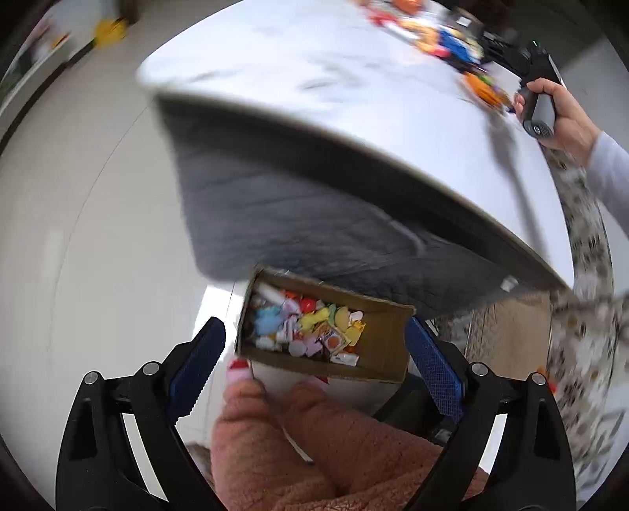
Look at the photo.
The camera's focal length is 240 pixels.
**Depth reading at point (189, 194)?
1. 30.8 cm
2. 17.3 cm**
1

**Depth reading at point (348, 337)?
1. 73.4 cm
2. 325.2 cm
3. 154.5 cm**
1

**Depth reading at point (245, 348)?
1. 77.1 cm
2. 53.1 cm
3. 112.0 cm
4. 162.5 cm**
2

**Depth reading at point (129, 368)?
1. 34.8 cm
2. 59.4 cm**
2

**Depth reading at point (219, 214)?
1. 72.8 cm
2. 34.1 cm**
2

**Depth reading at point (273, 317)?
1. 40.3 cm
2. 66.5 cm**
2

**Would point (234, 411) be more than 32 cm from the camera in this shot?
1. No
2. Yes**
2

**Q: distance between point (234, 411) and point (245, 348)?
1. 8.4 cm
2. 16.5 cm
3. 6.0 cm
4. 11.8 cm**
2

